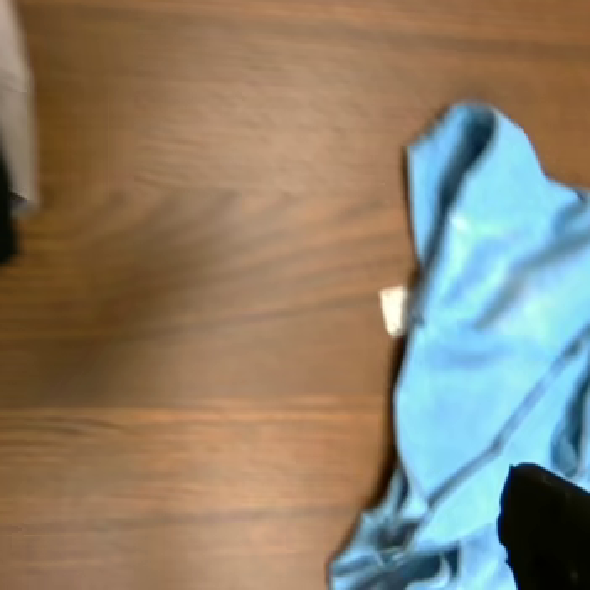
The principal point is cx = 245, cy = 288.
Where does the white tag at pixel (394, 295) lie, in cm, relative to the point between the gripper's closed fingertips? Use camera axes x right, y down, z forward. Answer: (9.0, -3.0, 22.8)
